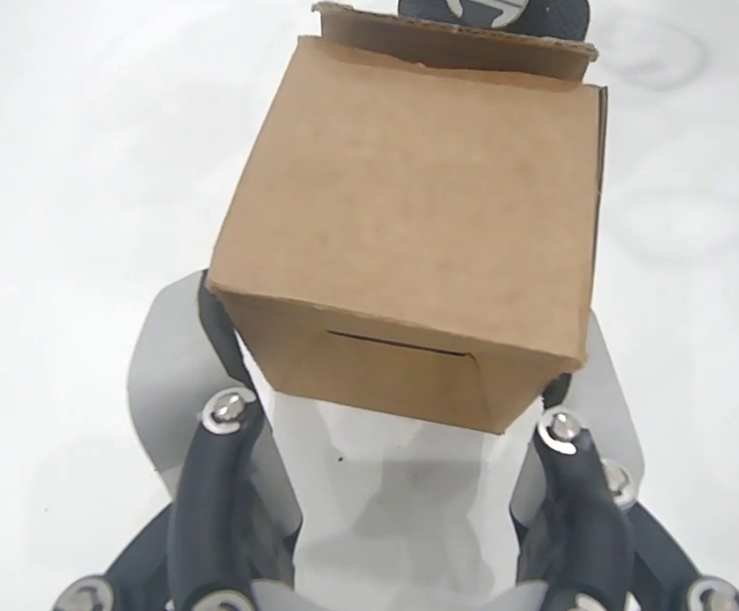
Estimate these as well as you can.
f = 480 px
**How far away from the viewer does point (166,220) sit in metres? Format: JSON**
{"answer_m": 0.210}

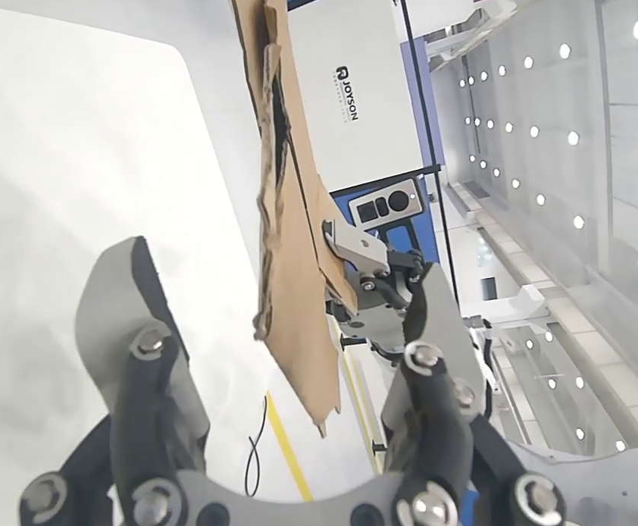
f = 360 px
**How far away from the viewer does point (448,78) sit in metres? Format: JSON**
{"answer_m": 6.961}

